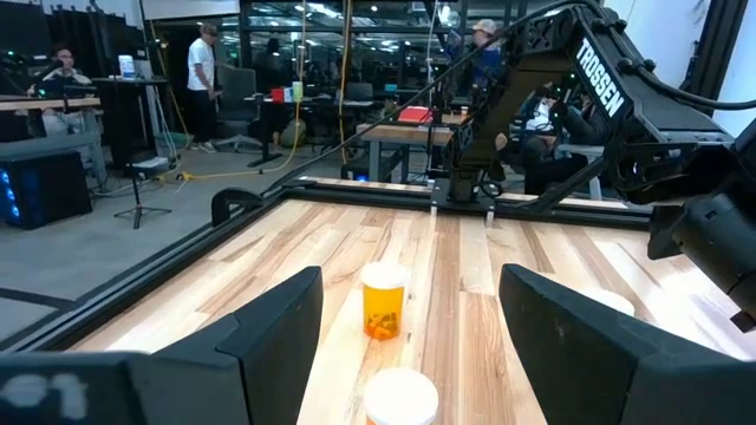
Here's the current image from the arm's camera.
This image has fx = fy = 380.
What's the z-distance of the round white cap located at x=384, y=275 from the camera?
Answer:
37.7 centimetres.
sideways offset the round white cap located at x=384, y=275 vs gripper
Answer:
Left 0.8 centimetres.
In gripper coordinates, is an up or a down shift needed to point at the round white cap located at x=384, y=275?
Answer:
Down.
